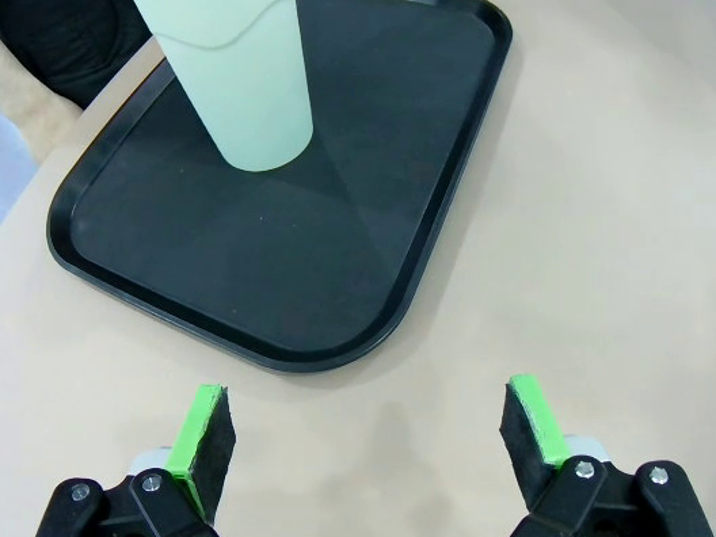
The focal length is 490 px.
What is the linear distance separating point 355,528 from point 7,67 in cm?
53.4

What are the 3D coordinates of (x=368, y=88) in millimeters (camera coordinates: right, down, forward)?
(7, -130, 339)

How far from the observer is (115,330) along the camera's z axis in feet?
0.899

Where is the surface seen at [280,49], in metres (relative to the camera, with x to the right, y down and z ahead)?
(-0.041, -0.114, 0.238)

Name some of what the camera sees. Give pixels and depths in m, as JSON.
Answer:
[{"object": "tumbler", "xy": [227, 52], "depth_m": 0.220}]

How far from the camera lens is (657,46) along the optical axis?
348 mm

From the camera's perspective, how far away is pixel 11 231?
12.69 inches

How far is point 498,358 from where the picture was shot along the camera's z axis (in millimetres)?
243

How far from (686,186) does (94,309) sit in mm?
401

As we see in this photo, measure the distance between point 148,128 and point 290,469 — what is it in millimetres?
271

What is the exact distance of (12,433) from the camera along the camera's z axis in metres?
0.247

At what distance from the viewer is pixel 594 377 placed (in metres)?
0.232

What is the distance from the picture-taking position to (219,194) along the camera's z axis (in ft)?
1.008

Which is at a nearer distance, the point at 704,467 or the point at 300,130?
the point at 704,467

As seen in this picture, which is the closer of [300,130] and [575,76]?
[300,130]

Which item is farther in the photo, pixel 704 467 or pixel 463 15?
pixel 463 15

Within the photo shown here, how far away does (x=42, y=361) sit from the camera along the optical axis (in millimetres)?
268

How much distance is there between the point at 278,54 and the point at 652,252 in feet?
0.800
